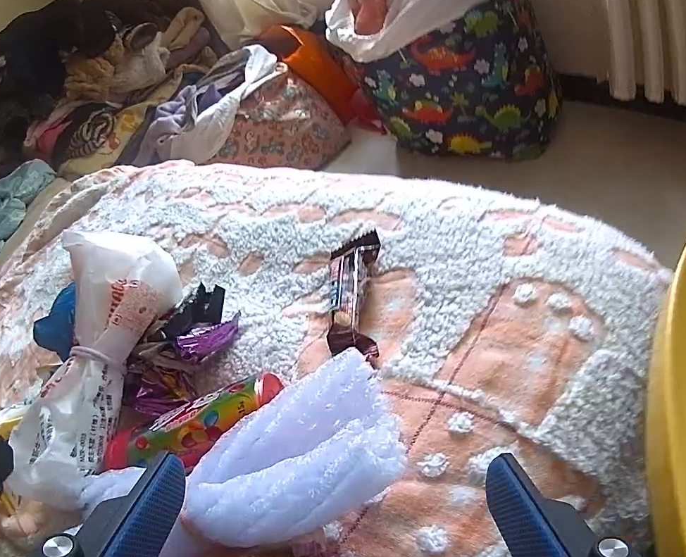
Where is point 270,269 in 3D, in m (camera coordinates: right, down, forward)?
(-0.045, -0.006, 0.266)

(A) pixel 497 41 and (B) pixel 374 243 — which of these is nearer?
(B) pixel 374 243

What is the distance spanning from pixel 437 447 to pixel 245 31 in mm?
1703

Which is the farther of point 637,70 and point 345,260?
point 637,70

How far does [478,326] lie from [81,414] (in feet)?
0.618

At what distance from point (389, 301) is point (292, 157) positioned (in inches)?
46.79

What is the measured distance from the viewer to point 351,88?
149.3 centimetres

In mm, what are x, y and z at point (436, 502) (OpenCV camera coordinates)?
(34, 78, 136)

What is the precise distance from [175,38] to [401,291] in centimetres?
168.2

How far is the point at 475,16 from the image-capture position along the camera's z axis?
78.2 centimetres

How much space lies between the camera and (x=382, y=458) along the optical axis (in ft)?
0.346

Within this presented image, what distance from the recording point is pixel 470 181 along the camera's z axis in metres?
1.068

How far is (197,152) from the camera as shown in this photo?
1.187m

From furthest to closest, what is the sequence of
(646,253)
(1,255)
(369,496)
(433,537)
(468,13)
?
(1,255) → (468,13) → (646,253) → (433,537) → (369,496)

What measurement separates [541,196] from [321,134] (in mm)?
733

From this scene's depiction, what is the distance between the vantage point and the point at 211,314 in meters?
0.216

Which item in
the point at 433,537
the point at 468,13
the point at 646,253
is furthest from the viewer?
the point at 468,13

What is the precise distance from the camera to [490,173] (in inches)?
41.50

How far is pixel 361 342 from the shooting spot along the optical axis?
0.189m

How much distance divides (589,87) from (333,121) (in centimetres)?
83.9

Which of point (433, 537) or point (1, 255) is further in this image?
point (1, 255)

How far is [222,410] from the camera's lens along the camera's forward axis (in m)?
0.161

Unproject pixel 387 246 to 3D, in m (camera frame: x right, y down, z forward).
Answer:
(0.024, -0.017, 0.235)
